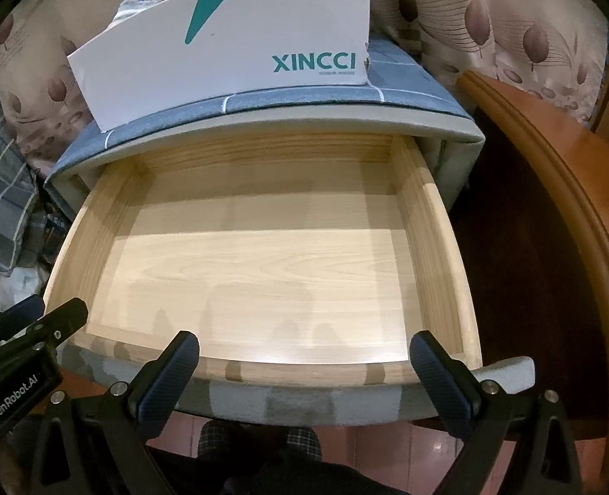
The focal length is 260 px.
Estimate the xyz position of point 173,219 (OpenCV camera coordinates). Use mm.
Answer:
(-176, -39, 314)

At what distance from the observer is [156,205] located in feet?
1.089

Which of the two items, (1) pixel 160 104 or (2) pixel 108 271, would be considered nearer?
(1) pixel 160 104

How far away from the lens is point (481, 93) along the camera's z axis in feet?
0.610

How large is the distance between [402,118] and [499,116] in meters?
0.108

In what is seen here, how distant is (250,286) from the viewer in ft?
0.845

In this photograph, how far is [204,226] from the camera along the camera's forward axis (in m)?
0.304

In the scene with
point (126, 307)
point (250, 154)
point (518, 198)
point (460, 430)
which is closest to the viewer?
point (460, 430)

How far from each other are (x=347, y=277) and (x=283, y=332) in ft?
0.276

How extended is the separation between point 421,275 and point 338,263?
8.7cm

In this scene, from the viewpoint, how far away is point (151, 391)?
0.061m

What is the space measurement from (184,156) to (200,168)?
0.107ft

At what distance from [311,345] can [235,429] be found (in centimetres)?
36.9

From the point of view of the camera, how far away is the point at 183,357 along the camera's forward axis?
8.6 centimetres

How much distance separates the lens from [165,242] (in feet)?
0.966

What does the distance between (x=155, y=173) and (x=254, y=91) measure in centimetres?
26.3

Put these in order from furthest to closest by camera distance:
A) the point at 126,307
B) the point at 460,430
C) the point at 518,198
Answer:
the point at 126,307 → the point at 518,198 → the point at 460,430

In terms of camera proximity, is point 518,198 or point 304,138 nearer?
point 518,198

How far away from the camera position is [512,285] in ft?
0.622

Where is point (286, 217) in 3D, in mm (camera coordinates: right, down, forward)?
(-21, -35, 303)

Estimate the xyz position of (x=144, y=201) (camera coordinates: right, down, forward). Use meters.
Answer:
(-0.247, -0.075, 0.340)

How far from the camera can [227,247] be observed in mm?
285

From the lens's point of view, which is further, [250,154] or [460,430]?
[250,154]
